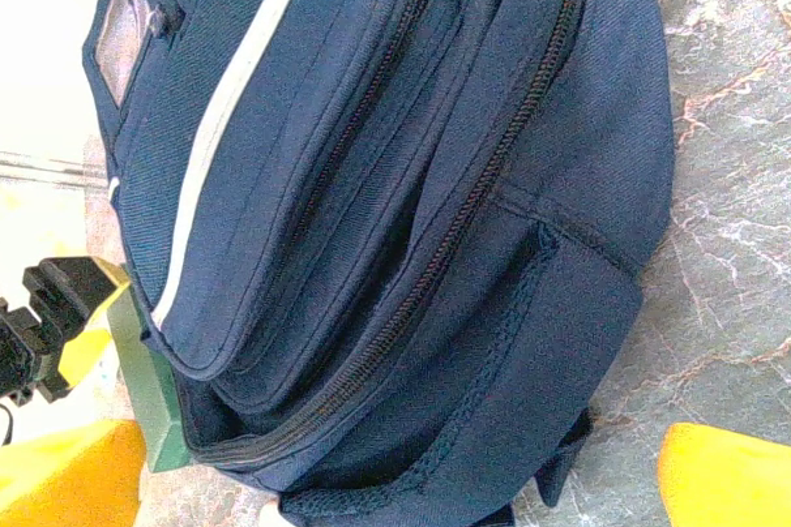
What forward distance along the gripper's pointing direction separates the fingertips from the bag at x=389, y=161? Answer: 8.5 centimetres
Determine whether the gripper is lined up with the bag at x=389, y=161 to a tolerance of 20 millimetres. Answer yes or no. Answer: no
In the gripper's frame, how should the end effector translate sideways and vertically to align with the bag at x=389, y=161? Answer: left 0.4 centimetres; up 3.0 centimetres
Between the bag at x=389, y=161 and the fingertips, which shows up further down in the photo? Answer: the fingertips
